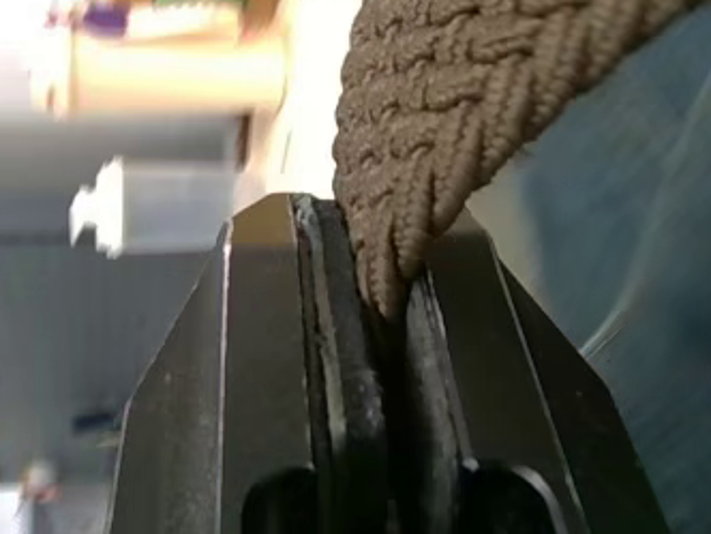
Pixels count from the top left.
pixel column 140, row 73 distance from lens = 23.7 inches.
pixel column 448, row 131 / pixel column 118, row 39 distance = 23.3 inches.
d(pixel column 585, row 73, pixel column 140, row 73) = 23.0 inches.
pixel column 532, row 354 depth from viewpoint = 2.6 inches.
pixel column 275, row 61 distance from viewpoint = 25.3 inches.
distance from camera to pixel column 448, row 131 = 2.7 inches.
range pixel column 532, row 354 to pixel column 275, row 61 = 23.9 inches.
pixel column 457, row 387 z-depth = 2.4 inches.
